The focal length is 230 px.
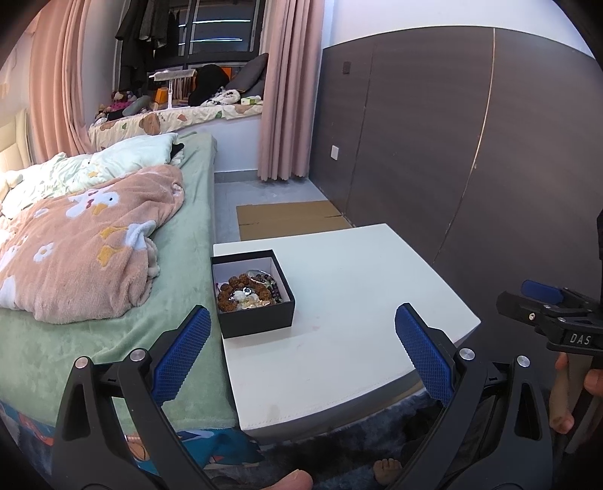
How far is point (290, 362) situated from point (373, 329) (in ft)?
0.467

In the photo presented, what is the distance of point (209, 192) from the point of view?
75.3cm

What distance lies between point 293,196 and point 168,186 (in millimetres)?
1197

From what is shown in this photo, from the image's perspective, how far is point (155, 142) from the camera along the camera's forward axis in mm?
802

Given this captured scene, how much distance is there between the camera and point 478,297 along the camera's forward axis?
633 millimetres

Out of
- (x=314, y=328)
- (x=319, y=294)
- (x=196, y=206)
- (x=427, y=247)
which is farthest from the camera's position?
(x=427, y=247)

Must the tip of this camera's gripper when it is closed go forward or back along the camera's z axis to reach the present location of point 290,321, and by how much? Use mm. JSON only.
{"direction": "forward", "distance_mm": 194}

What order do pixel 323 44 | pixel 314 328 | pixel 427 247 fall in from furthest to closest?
1. pixel 323 44
2. pixel 427 247
3. pixel 314 328

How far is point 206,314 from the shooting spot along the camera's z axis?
0.105 metres

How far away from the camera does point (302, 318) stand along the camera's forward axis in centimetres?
34.7

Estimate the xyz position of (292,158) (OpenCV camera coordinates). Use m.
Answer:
(-0.077, -0.695, 1.860)

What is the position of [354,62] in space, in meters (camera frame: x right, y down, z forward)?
(0.329, -1.128, 1.112)

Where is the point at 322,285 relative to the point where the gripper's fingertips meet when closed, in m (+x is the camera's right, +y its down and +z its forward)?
(0.037, 0.045, 0.280)

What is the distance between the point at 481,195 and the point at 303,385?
30.51 inches

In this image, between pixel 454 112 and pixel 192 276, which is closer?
pixel 192 276

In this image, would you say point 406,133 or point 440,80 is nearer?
point 440,80

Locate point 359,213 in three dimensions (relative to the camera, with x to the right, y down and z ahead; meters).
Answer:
(0.348, -0.171, 1.368)

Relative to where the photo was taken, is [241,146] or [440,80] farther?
[241,146]

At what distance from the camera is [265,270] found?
0.401 metres

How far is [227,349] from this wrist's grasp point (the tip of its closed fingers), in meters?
0.218

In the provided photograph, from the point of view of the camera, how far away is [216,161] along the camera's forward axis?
174.2cm

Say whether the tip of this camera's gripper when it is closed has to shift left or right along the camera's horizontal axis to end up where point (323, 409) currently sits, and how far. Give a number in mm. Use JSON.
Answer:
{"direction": "right", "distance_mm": 27}

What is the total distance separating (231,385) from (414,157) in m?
1.023

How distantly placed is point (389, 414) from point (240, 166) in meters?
1.938

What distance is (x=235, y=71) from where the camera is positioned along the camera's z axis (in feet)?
6.672

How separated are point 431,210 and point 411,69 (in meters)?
0.660

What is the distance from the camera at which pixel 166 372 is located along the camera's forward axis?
63 millimetres
